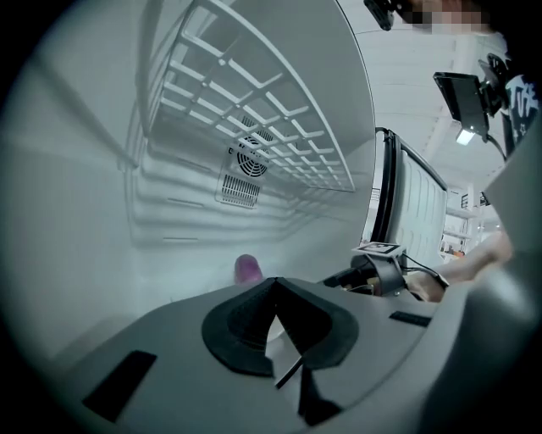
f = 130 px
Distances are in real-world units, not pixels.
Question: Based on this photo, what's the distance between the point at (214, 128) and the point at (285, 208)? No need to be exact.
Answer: about 0.28 metres

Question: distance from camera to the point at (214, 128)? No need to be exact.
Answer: about 0.14 metres

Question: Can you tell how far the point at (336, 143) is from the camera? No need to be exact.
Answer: about 0.12 metres

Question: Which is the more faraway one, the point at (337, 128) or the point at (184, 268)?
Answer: the point at (337, 128)

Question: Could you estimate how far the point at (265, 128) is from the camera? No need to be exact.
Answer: about 0.13 metres

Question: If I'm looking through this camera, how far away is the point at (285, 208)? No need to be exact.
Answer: about 0.38 metres

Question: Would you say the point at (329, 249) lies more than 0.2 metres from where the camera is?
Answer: yes

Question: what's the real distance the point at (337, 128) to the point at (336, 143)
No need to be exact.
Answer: about 0.21 metres

